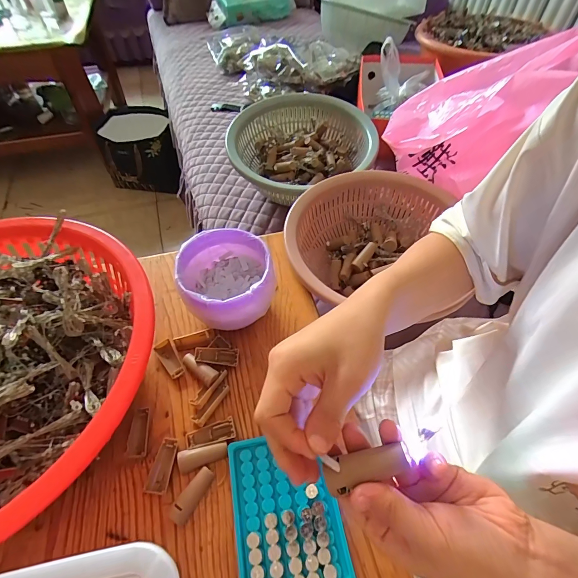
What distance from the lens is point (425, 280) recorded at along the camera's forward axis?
0.298 m

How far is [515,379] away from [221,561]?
11.76 inches

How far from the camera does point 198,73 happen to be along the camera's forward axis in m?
1.101

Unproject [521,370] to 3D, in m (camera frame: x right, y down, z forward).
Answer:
(0.190, 0.066, 0.280)

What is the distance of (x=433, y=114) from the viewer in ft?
2.005

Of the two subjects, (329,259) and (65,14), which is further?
(65,14)

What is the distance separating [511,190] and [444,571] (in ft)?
0.855

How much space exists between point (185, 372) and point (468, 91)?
24.74 inches

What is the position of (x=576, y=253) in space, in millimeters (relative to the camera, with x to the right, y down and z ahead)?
(201, -25, 239)

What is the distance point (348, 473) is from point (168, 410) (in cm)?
24.9

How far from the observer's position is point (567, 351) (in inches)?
9.40

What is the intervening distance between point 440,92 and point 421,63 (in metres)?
0.291

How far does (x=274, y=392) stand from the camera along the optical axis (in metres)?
0.202

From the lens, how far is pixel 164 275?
484 mm

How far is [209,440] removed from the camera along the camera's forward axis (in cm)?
35.6

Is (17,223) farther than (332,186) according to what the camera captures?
No

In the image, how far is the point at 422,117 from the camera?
24.79 inches

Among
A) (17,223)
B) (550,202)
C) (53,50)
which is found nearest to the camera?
(550,202)

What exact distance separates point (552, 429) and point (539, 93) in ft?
1.340

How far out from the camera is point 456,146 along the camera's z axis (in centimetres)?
57.4

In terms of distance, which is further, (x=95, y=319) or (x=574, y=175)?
(x=95, y=319)

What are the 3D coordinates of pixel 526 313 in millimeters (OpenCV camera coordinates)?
(200, 20, 288)

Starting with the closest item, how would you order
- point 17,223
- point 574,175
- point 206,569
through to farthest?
point 574,175 → point 206,569 → point 17,223
